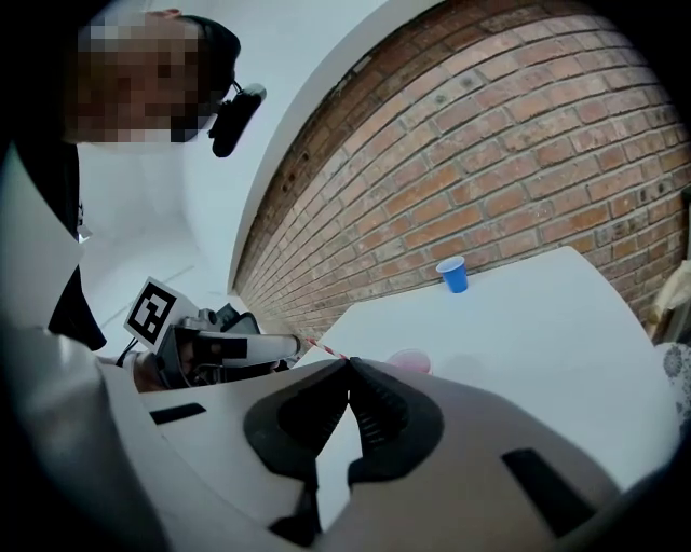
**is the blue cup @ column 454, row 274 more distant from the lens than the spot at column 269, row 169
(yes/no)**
No.

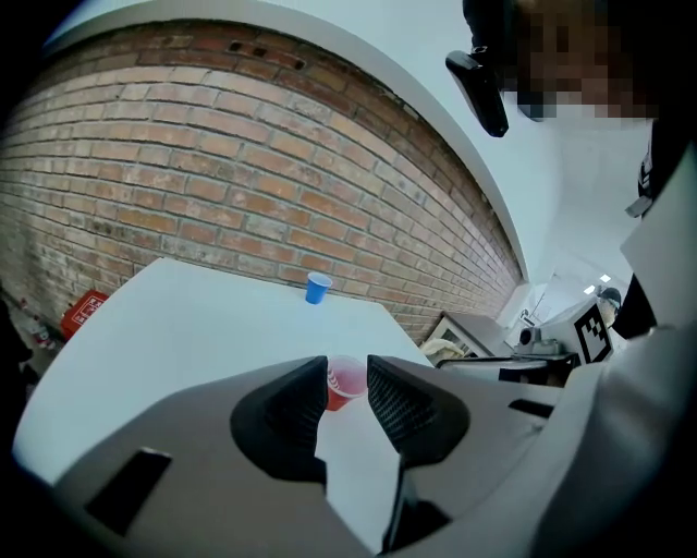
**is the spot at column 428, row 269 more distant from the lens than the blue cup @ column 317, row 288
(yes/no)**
Yes.

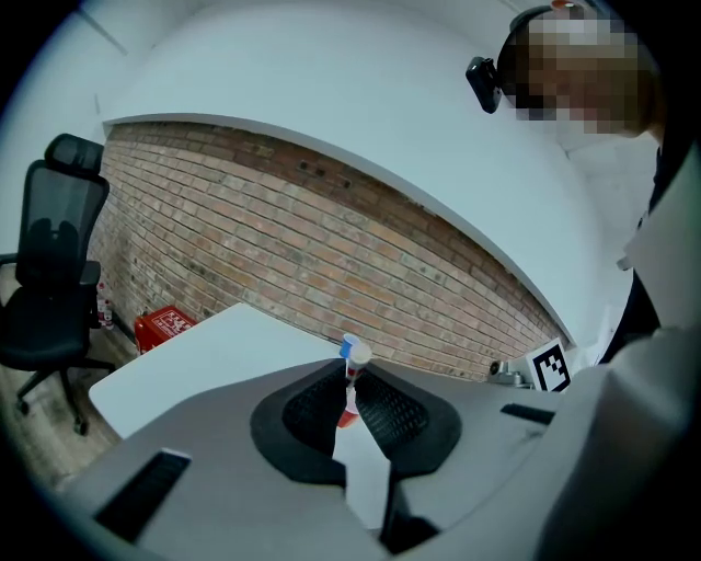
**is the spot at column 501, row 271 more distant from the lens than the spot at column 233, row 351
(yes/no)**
Yes.

